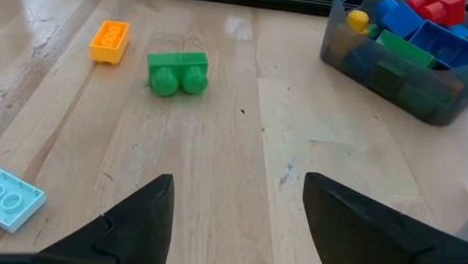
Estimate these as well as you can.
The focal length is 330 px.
[request] Does a move to the right take the gripper away from the orange block seen at (108, 42)? Answer yes or no.
[reply] yes
[request] How must the green block seen at (177, 73) translate in the camera frame (left/right, up/down, forward/back) to arrive where the orange block seen at (108, 42) is?
[reply] left by 83 mm; up by 42 mm; forward by 34 mm
